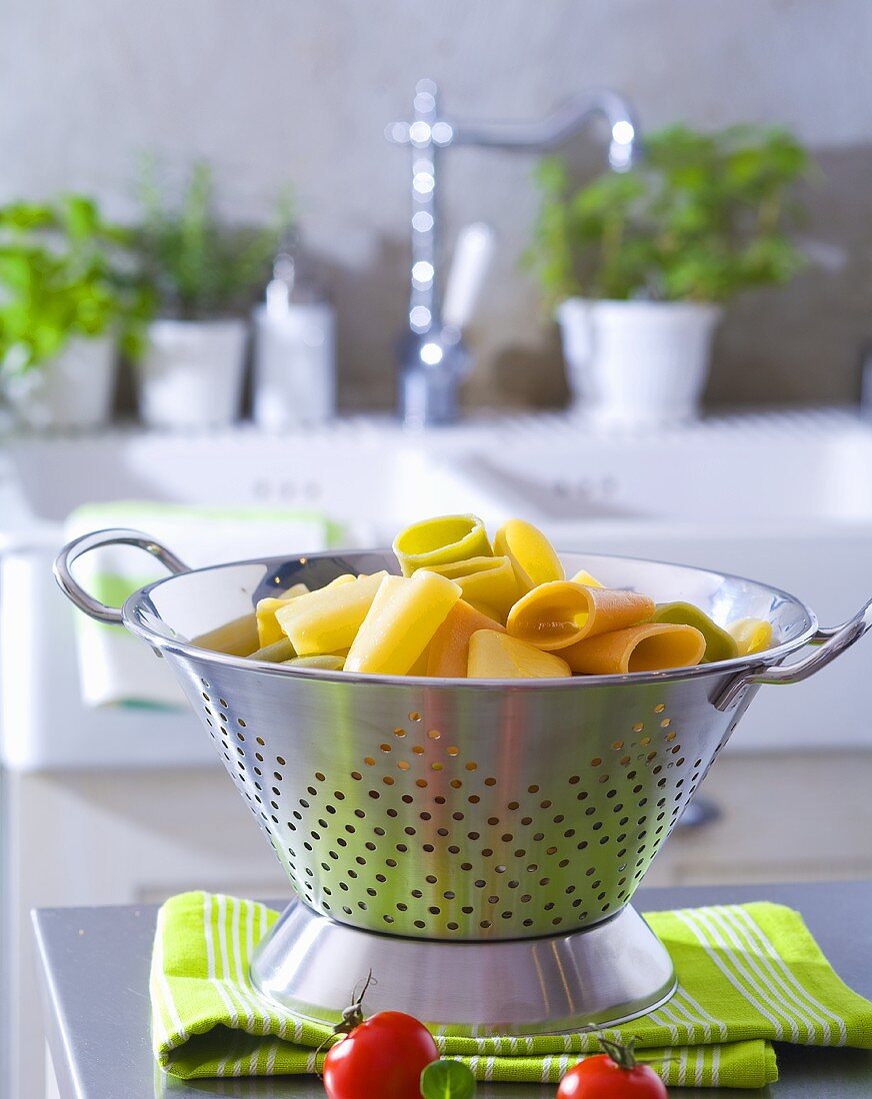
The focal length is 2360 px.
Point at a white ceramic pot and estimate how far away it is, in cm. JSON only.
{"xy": [637, 360], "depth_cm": 191.1}
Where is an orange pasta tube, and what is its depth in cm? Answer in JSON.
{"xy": [573, 613], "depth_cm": 79.3}
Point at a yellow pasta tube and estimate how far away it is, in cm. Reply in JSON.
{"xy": [637, 649], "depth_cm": 80.7}
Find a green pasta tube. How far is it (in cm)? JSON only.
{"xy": [441, 542], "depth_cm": 85.8}
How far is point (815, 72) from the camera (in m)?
2.043
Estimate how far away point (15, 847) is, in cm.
138.1
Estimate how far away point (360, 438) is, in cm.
183.8
